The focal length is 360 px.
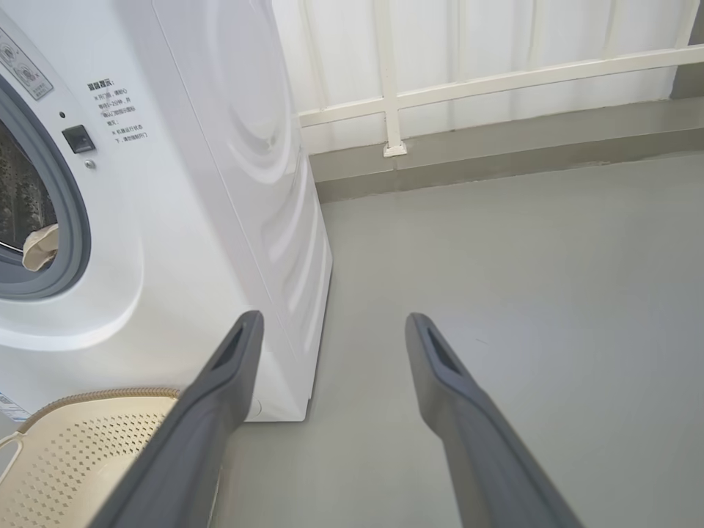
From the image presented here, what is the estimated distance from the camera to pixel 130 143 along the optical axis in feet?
0.907

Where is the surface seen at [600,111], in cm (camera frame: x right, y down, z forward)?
(71.5, -43.7, 105.6)

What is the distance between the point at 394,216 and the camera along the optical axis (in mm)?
954

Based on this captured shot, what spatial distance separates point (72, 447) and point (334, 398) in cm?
41.4

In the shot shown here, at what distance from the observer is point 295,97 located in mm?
1037

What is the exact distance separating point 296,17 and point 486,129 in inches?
25.21

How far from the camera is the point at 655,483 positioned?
1.249 ft

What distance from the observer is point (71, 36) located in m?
0.230

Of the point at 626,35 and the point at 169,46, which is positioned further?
the point at 626,35

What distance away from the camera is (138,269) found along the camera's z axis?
1.198ft

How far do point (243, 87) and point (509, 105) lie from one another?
935 mm

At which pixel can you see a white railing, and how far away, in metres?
(514, 82), 0.987 metres

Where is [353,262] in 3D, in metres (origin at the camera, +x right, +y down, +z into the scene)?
(0.004, -0.001, 0.824)

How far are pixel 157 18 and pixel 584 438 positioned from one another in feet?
1.991

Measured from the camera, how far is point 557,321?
578 mm

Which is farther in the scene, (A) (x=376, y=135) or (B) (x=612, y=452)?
(A) (x=376, y=135)

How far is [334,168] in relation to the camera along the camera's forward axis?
1109mm

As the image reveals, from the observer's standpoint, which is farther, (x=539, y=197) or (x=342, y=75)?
(x=342, y=75)
